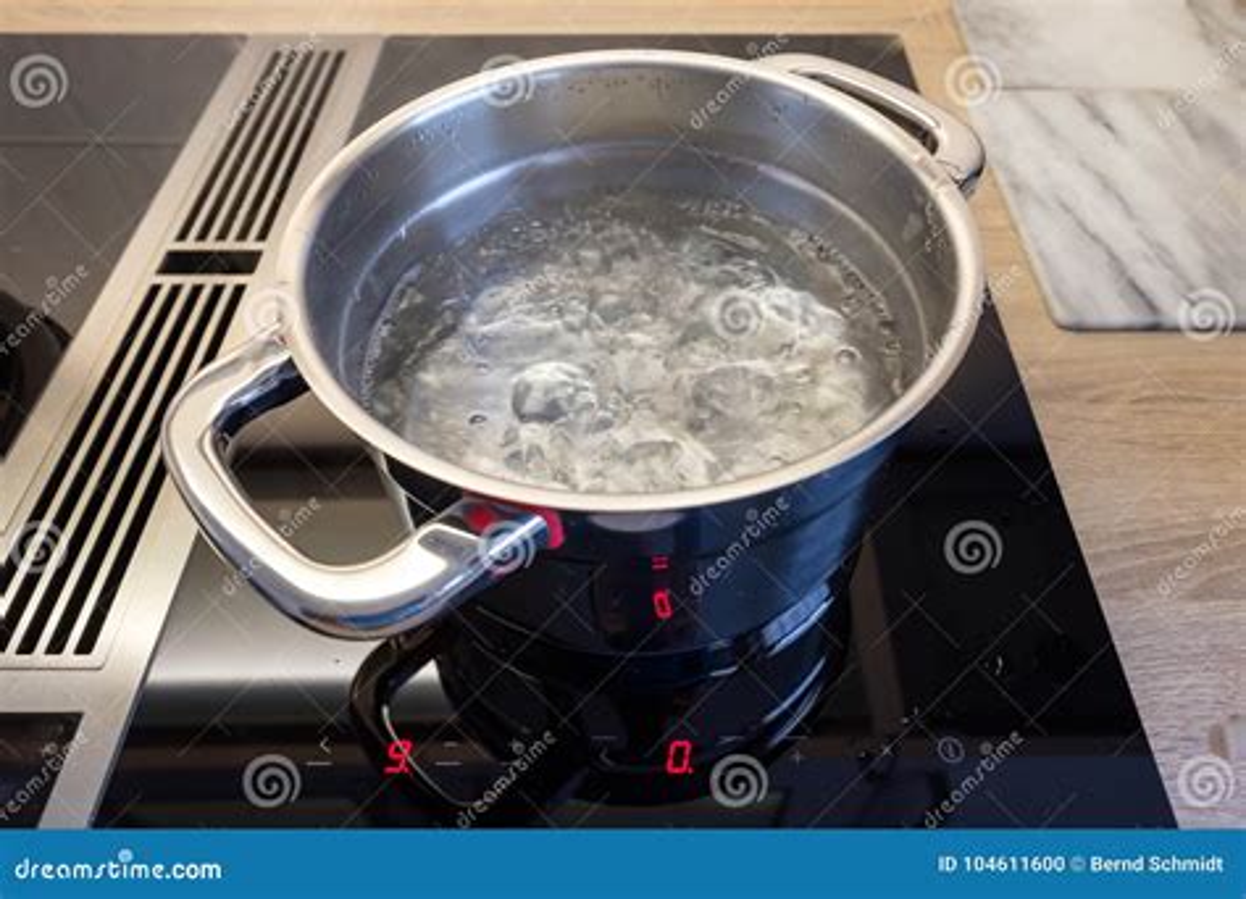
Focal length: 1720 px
Prompt: Which is closer to the camera if you compare the pot handle near x=285, y=566 and the stainless steel ventilation grate near x=261, y=151? Tell me briefly.
Response: The pot handle, by the look of it.

Prompt: how far apart the stainless steel ventilation grate near x=261, y=151 and the pot handle near x=285, y=566
(in meters) Tell me briefly.
Response: 0.381 m or so.

